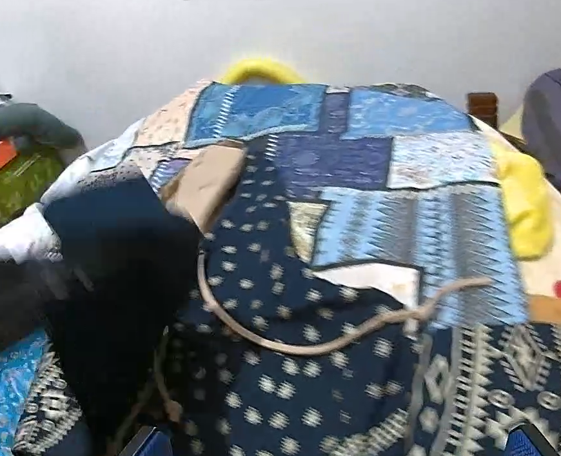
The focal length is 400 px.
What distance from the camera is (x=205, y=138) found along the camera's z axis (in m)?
0.728

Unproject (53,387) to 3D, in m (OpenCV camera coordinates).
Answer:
(-0.280, 0.170, 0.390)

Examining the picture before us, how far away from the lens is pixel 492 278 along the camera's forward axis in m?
0.281

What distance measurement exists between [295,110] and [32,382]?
596mm

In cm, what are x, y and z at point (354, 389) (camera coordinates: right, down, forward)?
(4.7, 10.5, 23.9)

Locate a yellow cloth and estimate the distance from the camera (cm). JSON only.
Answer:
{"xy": [523, 198], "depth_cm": 36.9}

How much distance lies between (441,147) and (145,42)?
54.59 inches

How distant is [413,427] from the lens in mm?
194

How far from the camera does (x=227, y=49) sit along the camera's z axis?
142.4cm

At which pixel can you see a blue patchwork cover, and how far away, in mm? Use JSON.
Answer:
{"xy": [366, 148], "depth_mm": 523}

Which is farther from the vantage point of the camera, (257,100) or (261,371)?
(257,100)

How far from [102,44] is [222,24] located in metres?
0.522

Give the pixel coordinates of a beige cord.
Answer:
(305, 349)

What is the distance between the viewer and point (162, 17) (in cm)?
135.4

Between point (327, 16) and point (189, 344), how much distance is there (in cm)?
133.5

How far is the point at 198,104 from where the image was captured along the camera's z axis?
77.1 cm

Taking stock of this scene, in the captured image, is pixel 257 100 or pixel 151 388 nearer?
pixel 151 388

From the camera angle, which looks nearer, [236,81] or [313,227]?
[313,227]

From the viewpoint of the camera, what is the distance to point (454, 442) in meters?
0.174

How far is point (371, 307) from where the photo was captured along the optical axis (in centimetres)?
27.1
